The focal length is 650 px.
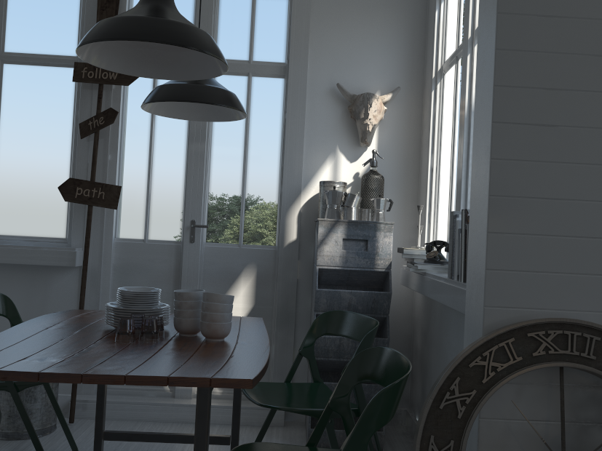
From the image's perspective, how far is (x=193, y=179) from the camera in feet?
16.0

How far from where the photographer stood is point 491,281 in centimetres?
257

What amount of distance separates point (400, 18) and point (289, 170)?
1.46m

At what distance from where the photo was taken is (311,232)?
16.1 feet

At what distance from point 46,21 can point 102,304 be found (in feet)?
7.23

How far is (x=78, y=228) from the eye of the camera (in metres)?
4.87

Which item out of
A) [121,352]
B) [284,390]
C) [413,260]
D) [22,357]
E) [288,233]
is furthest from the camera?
[288,233]

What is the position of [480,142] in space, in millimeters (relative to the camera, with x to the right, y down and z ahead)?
(764, -351, 2719)

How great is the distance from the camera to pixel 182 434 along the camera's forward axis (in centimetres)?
370

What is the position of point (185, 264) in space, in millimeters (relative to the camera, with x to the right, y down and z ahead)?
(-864, 292, 4881)

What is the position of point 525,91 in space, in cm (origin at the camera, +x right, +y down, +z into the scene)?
(91, -54, 258)

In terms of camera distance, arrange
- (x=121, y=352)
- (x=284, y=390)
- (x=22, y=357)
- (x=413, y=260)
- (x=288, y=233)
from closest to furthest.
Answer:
(x=22, y=357)
(x=121, y=352)
(x=284, y=390)
(x=413, y=260)
(x=288, y=233)

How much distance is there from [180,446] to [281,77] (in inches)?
109

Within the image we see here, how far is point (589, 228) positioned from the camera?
8.44 ft

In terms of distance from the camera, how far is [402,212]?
4922 millimetres

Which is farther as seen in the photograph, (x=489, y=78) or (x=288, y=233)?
(x=288, y=233)

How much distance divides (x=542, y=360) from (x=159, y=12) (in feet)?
6.86

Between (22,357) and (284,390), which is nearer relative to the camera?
(22,357)

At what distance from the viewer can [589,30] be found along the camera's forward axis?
258cm

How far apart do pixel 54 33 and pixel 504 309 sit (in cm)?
404

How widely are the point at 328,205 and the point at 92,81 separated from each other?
6.43ft

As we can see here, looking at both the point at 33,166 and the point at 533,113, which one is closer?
the point at 533,113

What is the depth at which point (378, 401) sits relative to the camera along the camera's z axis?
1.98 meters
